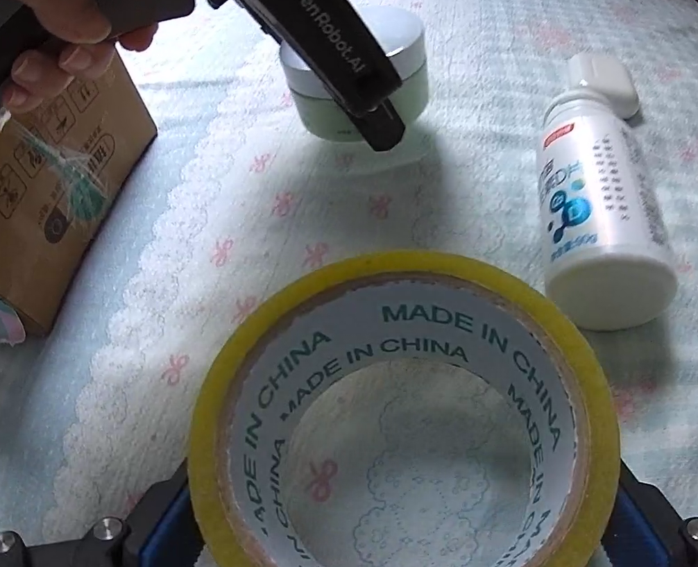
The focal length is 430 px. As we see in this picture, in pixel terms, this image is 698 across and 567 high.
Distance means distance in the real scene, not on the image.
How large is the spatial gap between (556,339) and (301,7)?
0.113 m

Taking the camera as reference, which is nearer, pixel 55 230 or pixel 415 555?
pixel 415 555

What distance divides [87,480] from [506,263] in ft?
0.655

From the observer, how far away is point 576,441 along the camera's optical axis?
0.077 metres

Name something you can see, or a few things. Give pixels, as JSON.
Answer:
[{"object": "open brown cardboard box", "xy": [30, 214]}]

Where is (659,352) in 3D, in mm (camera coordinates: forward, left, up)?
(125, -113, -24)

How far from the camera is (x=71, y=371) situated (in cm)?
17.5

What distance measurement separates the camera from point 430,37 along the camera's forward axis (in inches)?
10.66

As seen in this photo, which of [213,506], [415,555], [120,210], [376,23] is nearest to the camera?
[213,506]

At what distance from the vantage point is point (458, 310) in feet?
0.342

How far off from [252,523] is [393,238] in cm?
12.8

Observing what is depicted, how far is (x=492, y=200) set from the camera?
7.14 inches

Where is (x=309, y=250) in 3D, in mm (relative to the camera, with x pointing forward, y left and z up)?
(185, 17, 14)

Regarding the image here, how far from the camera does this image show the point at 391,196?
0.193 metres

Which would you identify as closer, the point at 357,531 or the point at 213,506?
the point at 213,506

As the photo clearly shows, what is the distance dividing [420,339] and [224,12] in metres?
0.451

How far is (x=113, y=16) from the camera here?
10.5 cm

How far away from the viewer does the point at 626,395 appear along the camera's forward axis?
0.394ft
